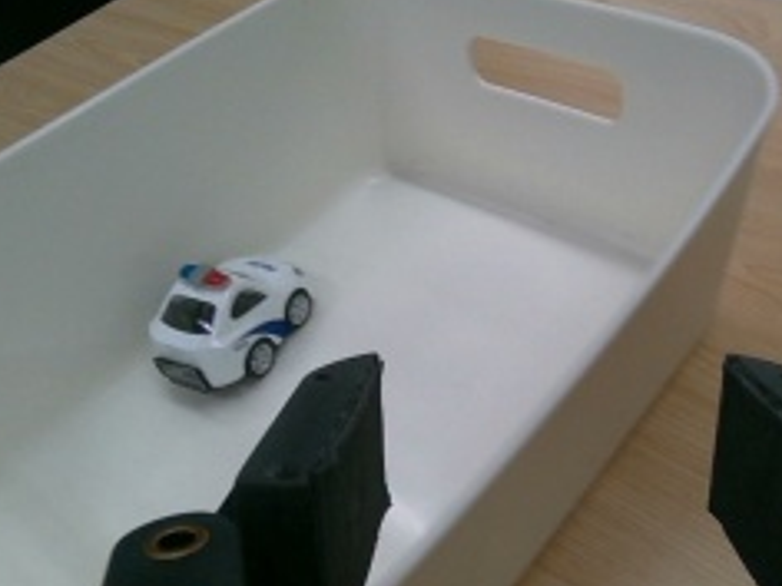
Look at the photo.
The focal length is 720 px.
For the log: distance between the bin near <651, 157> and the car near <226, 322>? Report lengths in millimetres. 165 millimetres
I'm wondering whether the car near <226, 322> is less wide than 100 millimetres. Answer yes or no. yes
